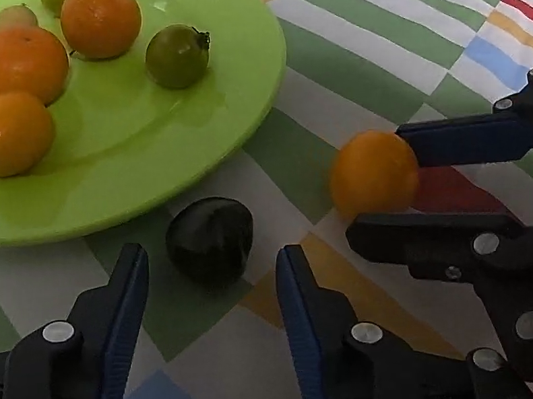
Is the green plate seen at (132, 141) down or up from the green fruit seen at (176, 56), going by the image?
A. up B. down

B

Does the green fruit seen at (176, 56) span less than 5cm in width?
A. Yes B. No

A

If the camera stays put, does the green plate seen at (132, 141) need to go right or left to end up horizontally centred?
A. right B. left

A

